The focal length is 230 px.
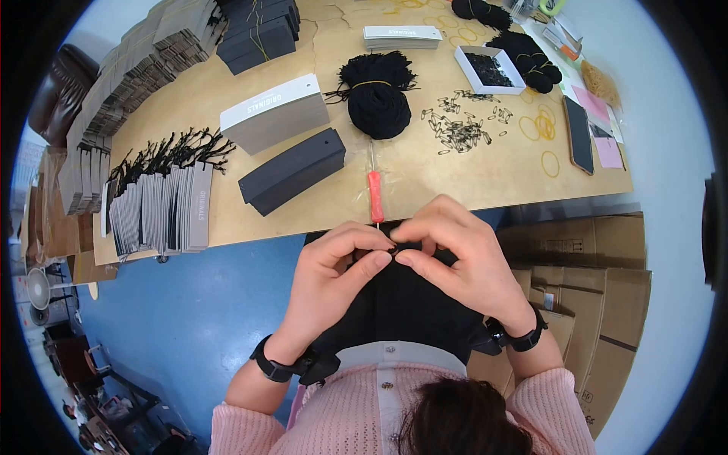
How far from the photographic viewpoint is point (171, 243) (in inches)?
10.50

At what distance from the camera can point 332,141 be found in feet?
0.79

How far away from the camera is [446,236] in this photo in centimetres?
18.1

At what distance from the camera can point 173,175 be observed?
10.62 inches

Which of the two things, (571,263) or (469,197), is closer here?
(469,197)

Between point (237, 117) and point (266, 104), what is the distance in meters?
0.04

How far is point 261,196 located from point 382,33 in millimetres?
315

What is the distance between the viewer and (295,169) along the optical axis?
24.0cm

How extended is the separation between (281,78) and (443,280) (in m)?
0.39

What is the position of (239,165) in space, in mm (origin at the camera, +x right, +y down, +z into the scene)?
(-187, -100, 299)

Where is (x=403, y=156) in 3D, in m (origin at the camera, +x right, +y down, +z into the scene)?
(0.051, -0.102, 0.299)

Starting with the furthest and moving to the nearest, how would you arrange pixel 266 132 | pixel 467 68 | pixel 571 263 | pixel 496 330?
pixel 571 263 > pixel 467 68 > pixel 266 132 > pixel 496 330

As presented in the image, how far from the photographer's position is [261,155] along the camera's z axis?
297 mm

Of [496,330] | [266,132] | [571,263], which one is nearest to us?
[496,330]

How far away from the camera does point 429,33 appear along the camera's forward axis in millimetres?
271

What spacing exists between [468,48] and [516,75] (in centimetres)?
10.1

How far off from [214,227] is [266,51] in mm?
314

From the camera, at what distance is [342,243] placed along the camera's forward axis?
20.4cm

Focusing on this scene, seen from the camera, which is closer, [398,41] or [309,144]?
[309,144]

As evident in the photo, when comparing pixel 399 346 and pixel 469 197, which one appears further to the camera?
pixel 399 346

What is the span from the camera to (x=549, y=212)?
744 mm

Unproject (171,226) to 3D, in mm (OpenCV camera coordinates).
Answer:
(-300, -10, 268)

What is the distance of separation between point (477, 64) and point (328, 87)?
26.9 centimetres
